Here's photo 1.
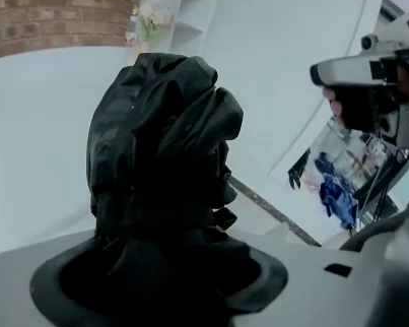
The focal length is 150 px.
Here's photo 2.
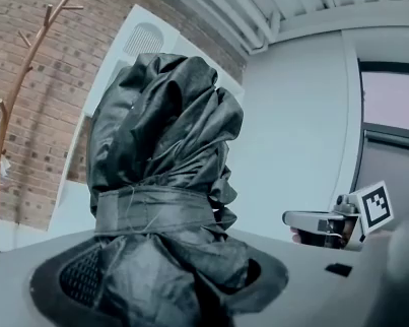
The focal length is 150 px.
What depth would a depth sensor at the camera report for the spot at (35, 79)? 464 millimeters.
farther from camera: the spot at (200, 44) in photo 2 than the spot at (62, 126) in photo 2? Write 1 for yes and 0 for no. 1
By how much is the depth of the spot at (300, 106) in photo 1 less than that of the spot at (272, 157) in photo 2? 329 millimeters.
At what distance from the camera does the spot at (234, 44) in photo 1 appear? 903 millimeters.
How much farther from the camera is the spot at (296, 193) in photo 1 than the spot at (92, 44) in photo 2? 579 millimeters.
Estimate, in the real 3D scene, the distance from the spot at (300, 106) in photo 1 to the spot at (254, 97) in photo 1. 299 millimeters.
